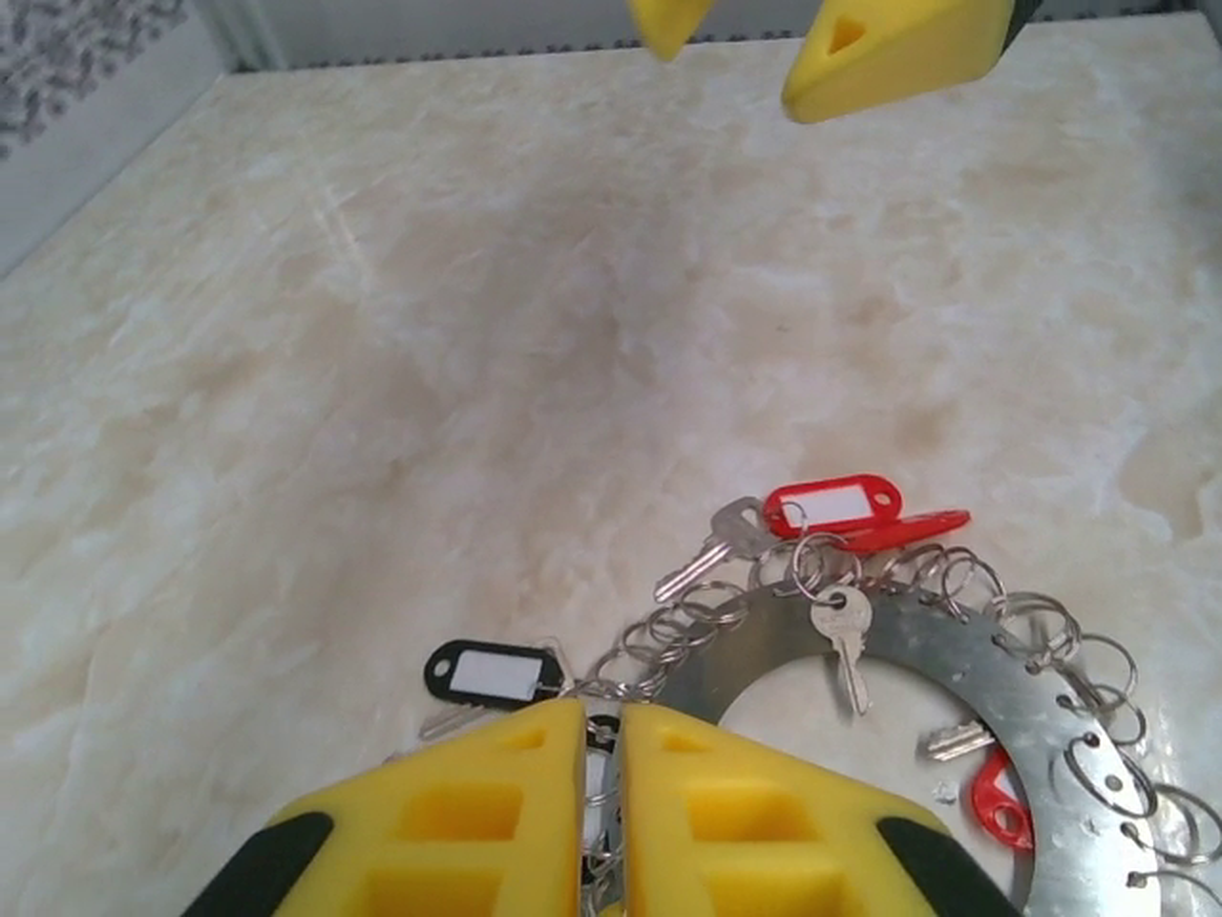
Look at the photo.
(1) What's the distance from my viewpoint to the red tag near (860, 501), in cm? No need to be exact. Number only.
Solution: 27
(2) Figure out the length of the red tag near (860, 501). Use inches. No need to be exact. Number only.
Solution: 2
